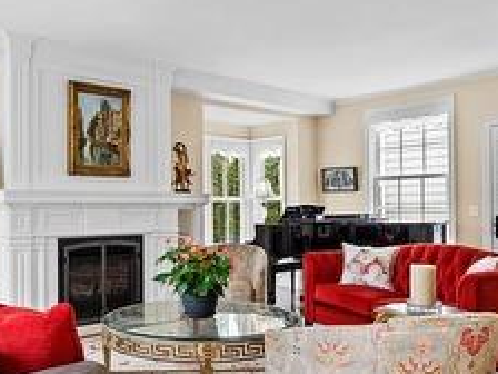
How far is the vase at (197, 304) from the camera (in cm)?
317.7
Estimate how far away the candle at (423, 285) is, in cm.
320.5
